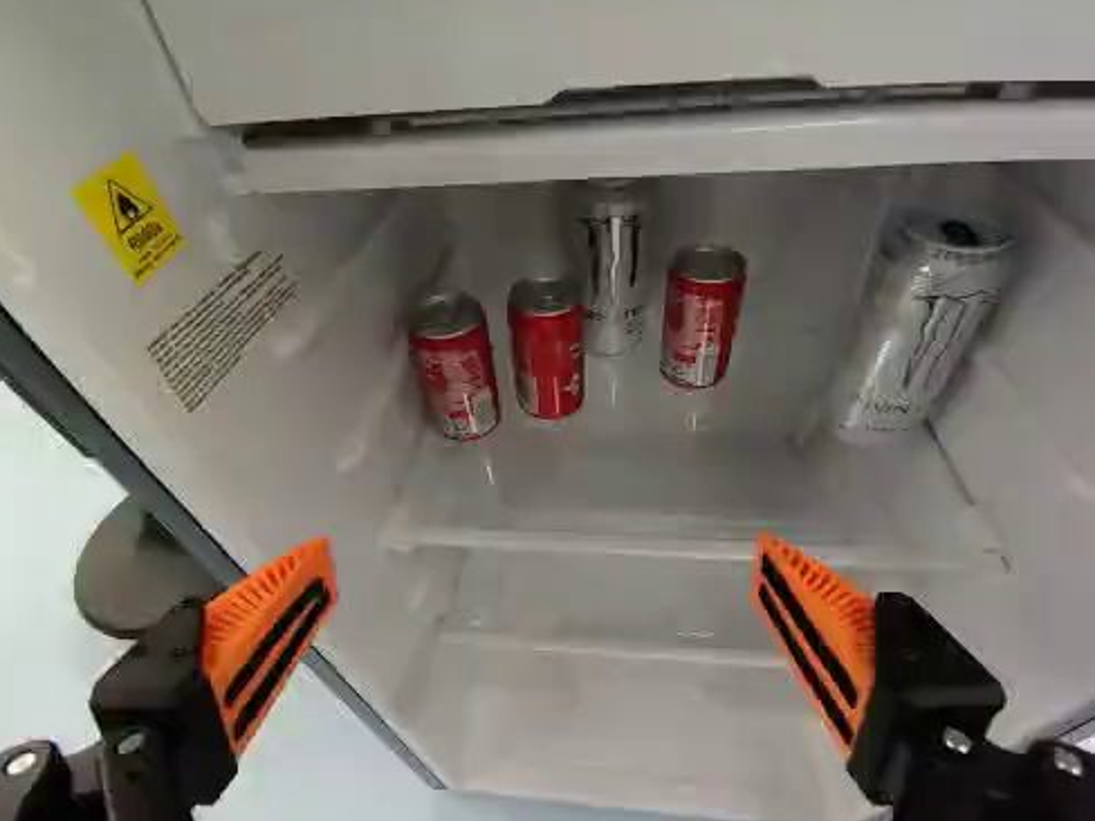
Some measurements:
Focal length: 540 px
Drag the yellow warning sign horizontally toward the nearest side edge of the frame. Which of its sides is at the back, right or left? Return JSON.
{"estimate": "right"}
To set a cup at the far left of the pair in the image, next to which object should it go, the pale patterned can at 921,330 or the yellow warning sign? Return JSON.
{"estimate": "the yellow warning sign"}
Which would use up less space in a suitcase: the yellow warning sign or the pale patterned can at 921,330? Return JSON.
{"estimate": "the yellow warning sign"}
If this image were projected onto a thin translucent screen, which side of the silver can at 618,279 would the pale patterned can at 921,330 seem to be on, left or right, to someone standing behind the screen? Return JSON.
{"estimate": "left"}
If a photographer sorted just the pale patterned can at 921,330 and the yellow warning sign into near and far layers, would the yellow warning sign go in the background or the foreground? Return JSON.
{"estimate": "the foreground"}
